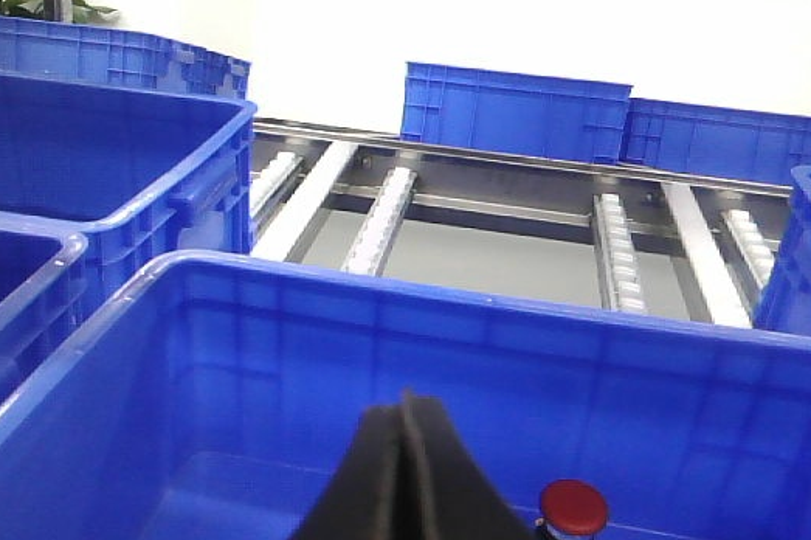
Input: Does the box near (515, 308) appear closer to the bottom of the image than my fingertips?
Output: No
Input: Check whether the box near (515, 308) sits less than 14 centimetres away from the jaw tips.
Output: No
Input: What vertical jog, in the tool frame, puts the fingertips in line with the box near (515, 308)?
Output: Down 12.4 centimetres
